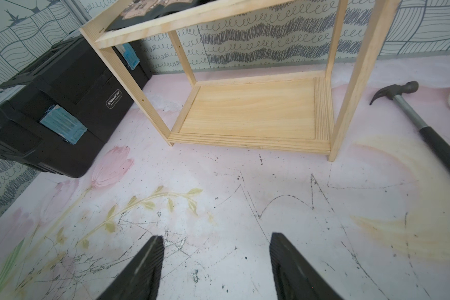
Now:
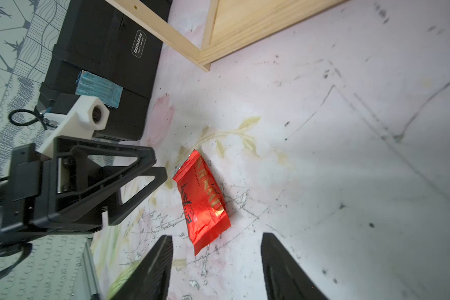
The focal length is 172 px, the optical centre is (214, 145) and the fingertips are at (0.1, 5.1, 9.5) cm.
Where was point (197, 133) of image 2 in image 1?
[152, 188]
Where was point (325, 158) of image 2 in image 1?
[232, 222]
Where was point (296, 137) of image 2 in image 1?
[220, 207]
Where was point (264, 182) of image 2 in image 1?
[198, 232]
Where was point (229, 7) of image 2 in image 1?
[196, 117]
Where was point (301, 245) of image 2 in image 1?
[213, 272]
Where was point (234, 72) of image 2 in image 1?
[190, 155]
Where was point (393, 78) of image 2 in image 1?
[261, 189]
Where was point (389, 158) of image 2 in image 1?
[255, 226]
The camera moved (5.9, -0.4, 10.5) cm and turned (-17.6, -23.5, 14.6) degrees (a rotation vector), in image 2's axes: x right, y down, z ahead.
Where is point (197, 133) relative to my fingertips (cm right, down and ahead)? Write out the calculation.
In image 1: (152, 188)
Lens distortion: small
Corrected for the turn = (152, 188) rotated by (17.6, 23.5, -14.6) degrees = (231, 138)
Shift in x = 231 - 197 = 34 px
Pixels from centre = 231 - 214 = 17 px
Depth = (focal length · move right - pixels from centre · move ahead) / shift = (172 · 5.9 - 17 · 10.5) / 34 = (1014.8 - 178.5) / 34 = 836.3 / 34 = 24.6 cm
Right of the camera = (x - centre x) · depth / focal length = (197 - 214) · 24.6 / 172 = -2.4 cm
Down from the camera = (y - centre y) · depth / focal length = (133 - 145) · 24.6 / 172 = -1.7 cm
From the fingertips = (right, down, depth) - fingertips = (-2.4, -1.7, 24.6) - (0.1, 5.1, 9.5) = (-2.5, -6.8, 15.1) cm
Would the fingertips close on that exact spot? no
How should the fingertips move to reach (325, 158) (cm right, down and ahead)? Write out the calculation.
In image 1: (232, 222)
Lens distortion: small
Corrected for the turn = (232, 222) rotated by (17.6, 23.5, -14.6) degrees = (320, 155)
Shift in x = 320 - 325 = -5 px, too small to triangulate
Depth ≈ 13.1 cm
Right of the camera = (x - centre x) · depth / focal length = (325 - 214) · 13.1 / 172 = 8.5 cm
Down from the camera = (y - centre y) · depth / focal length = (158 - 145) · 13.1 / 172 = 1.0 cm
From the fingertips = (right, down, depth) - fingertips = (8.5, 1.0, 13.1) - (0.1, 5.1, 9.5) = (8.4, -4.1, 3.6) cm
Would the fingertips close on that exact spot? no
